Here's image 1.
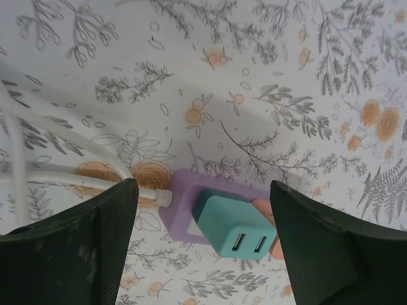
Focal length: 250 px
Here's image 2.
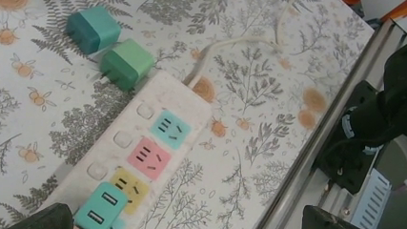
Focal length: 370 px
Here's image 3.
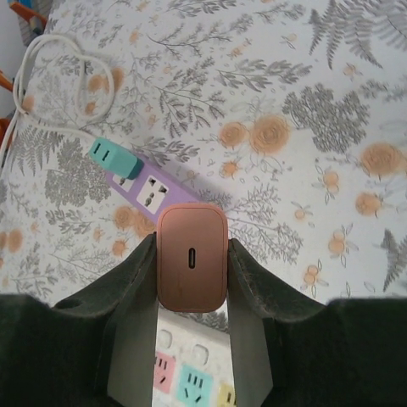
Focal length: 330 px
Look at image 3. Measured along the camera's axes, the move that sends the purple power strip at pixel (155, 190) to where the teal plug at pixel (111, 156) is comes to 43 mm left, 34 mm up and 21 mm back.
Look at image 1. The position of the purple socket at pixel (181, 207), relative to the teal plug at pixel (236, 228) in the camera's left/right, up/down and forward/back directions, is 35 mm left, 5 mm up and 35 mm forward.
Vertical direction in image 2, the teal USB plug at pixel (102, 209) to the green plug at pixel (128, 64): up.
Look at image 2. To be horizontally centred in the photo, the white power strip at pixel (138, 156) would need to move right.
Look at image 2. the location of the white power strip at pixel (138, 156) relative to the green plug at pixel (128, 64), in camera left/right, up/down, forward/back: 16 mm right, 99 mm down and 41 mm back
